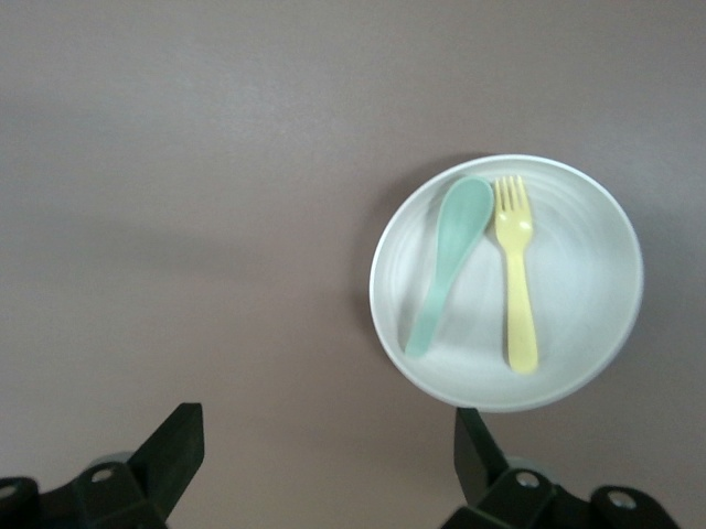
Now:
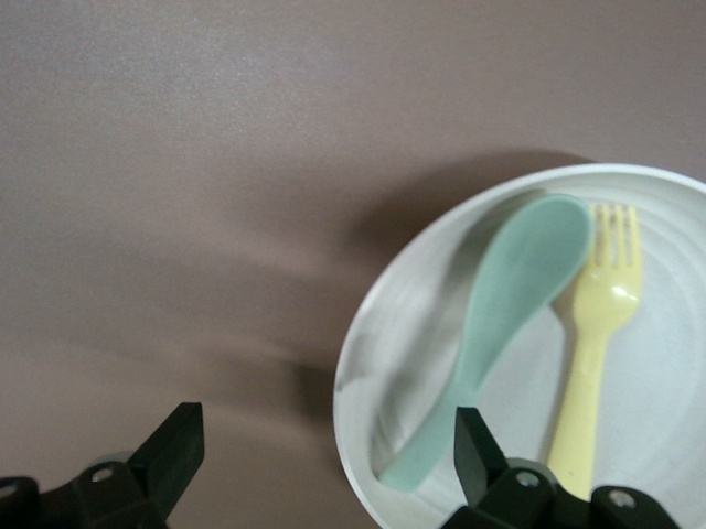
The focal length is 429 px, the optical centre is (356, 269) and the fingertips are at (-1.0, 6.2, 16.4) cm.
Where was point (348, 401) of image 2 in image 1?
[379, 308]
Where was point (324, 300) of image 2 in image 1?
[359, 254]
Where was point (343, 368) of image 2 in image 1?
[373, 290]
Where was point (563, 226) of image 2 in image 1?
[476, 193]
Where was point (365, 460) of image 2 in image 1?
[395, 341]
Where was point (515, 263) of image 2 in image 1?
[455, 218]
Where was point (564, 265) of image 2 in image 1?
[482, 214]
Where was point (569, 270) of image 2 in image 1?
[486, 217]
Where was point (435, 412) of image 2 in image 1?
[426, 303]
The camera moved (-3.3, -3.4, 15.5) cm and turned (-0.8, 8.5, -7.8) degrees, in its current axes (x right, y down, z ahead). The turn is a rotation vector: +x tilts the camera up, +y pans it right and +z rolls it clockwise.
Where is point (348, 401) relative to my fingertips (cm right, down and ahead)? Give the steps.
Same point in image 1: (379, 308)
Lens distortion: small
Without the rotation = (379, 308) rotated by (0.8, -8.5, 7.8) degrees = (310, 301)
Disparity in y = 301 − 401 = -100 px
Pixels from centre = 301 − 269 = 32 px
Depth = (focal length × move down − pixels from centre × move ahead) / disparity = (429 × (-3.4) − 32 × 15.5) / (-100) = (-1458.6 − 496) / (-100) = -1954.6 / (-100) = 19.5 cm
Right of the camera = (x − centre x) × depth / focal length = (348 − 356) × 19.5 / 429 = -0.4 cm
Down from the camera = (y − centre y) × depth / focal length = (401 − 269) × 19.5 / 429 = 6.0 cm
From the fingertips = (right, down, depth) − fingertips = (-0.4, 6.0, 19.5) − (-1.0, 6.2, 16.4) = (0.6, -0.2, 3.1) cm
Would closing now pinch that exact spot? no
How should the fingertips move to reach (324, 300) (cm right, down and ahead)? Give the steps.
Same point in image 1: (359, 254)
Lens distortion: small
Without the rotation = (359, 254) rotated by (0.8, -8.5, 7.8) degrees = (298, 244)
Disparity in y = 244 − 300 = -56 px
Pixels from centre = 244 − 269 = -25 px
Depth = (focal length × move down − pixels from centre × move ahead) / disparity = (429 × (-3.4) − (-25) × 15.5) / (-56) = (-1458.6 − (-387.5)) / (-56) = -1071.1 / (-56) = 19.1 cm
Right of the camera = (x − centre x) × depth / focal length = (324 − 356) × 19.1 / 429 = -1.4 cm
Down from the camera = (y − centre y) × depth / focal length = (300 − 269) × 19.1 / 429 = 1.4 cm
From the fingertips = (right, down, depth) − fingertips = (-1.4, 1.4, 19.1) − (-1.0, 6.2, 16.4) = (-0.4, -4.8, 2.7) cm
Would closing now pinch that exact spot? no
